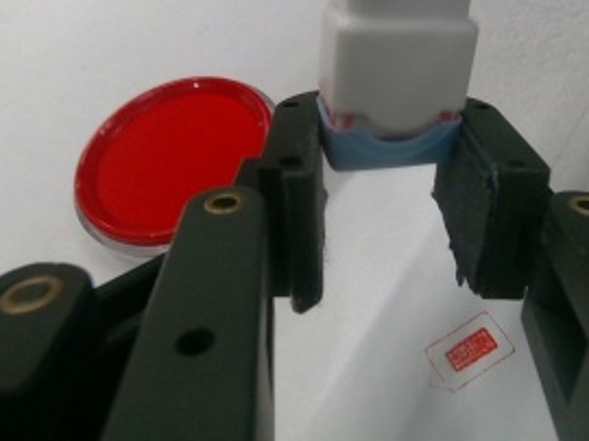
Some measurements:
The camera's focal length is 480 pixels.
How much does the small red-marked label at (476, 346) measure along its longest side?
[A] 24 millimeters [B] 40 millimeters

[A]

Camera-to-small red-marked label at (476, 346) range?
[A] 133 millimeters [B] 65 millimeters [C] 32 millimeters

[A]

